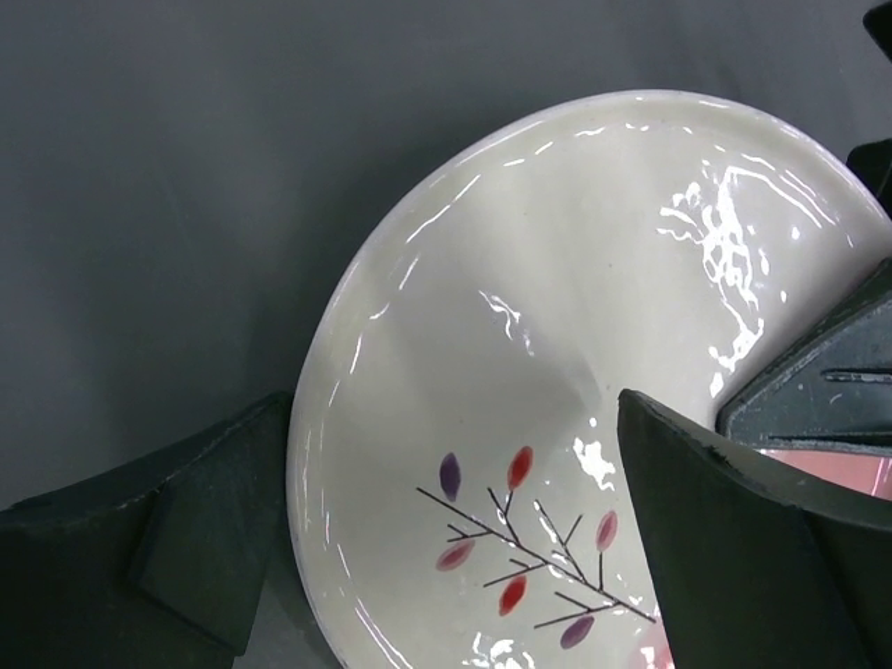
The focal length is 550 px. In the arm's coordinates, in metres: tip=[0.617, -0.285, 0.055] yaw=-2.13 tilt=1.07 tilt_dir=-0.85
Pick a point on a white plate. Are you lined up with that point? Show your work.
White plate: pixel (648, 240)
Where the gripper would land if lowered vertically: (440, 405)
Gap right in the image ~ 0.063 m
Gap up in the image ~ 0.051 m
Image right, in the arm's axes = (cos(yaw), sin(yaw)) = (cos(-2.13), sin(-2.13)) = (-0.531, -0.848)
Image up, in the arm's axes = (-sin(yaw), cos(yaw)) = (0.848, -0.531)
Move = gap right * image right + gap up * image up = 0.063 * (-0.531, -0.848) + 0.051 * (0.848, -0.531) = (0.010, -0.081) m
New position = tip + move = (0.617, -0.285) + (0.010, -0.081) = (0.627, -0.366) m
Distance to move = sqrt(0.010**2 + (-0.081)**2) = 0.082 m
Lined up (within 0.02 m)? 0.082 >= 0.02, so no
